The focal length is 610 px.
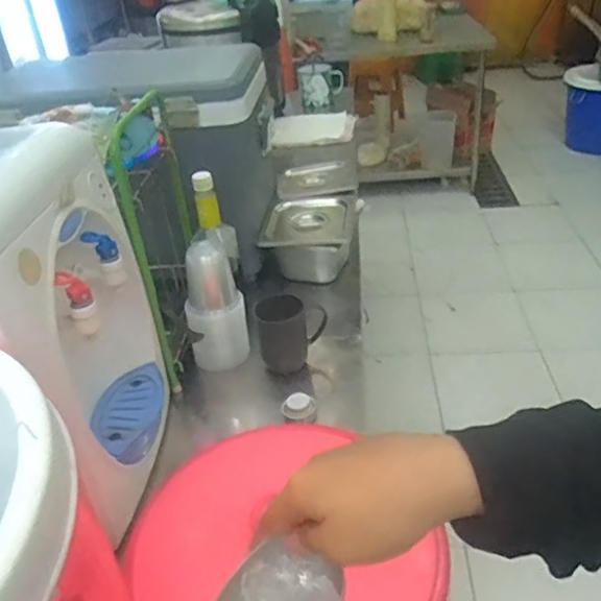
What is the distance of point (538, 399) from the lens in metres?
2.036

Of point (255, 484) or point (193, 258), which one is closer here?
point (255, 484)

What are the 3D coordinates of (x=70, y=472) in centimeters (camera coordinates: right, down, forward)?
(-13.3, 9.9, 35.1)

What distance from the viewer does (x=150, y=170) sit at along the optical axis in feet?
2.743

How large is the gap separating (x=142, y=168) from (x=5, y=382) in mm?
501

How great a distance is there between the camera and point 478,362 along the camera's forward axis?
209.8 centimetres

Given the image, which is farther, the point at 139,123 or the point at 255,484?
the point at 139,123

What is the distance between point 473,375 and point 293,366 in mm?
1322

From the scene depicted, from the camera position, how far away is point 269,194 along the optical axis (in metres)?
1.212

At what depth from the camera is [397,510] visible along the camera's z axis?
0.334 m

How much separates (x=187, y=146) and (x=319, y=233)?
0.285 meters

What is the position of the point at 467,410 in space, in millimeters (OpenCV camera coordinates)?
(575, 378, 2090)

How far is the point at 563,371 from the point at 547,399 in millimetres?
110

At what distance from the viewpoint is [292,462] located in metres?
0.707

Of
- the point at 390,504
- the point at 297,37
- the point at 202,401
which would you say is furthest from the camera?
the point at 297,37

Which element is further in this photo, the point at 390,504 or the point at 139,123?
the point at 139,123

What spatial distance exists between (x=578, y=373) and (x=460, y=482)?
190.3 cm

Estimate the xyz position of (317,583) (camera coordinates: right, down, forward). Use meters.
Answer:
(0.011, 0.180, 0.387)

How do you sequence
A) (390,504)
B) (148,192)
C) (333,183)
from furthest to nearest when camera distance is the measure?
1. (333,183)
2. (148,192)
3. (390,504)

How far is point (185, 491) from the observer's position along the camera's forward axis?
0.673m

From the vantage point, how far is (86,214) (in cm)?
65.4

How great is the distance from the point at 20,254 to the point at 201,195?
1.446 feet

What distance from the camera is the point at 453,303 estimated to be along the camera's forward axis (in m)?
2.326
